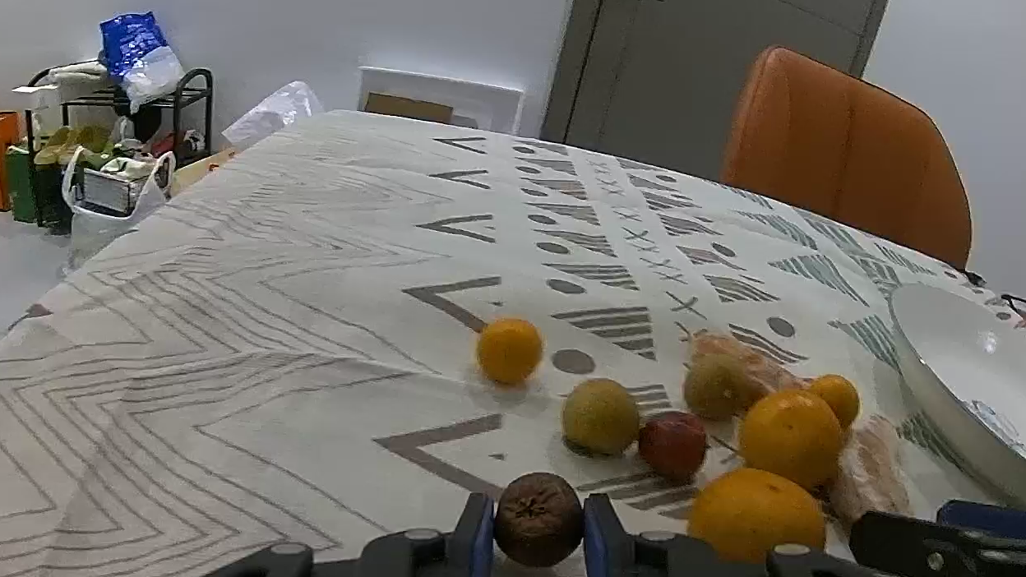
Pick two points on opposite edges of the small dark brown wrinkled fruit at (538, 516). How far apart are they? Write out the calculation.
True size: about 2.2 cm
Opposite edges: (538, 473), (538, 567)
Apparent size = 567 - 473 = 94 px
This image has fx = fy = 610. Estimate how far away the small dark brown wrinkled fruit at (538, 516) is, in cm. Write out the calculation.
Depth = focal length * true size / apparent size = 610 * 2.2 / 94 = 14.3 cm
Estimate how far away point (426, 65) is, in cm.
153.4
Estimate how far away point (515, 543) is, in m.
0.134
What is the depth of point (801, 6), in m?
1.430
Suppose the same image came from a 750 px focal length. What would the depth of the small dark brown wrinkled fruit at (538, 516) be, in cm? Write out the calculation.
Depth = focal length * true size / apparent size = 750 * 2.2 / 94 = 17.6 cm
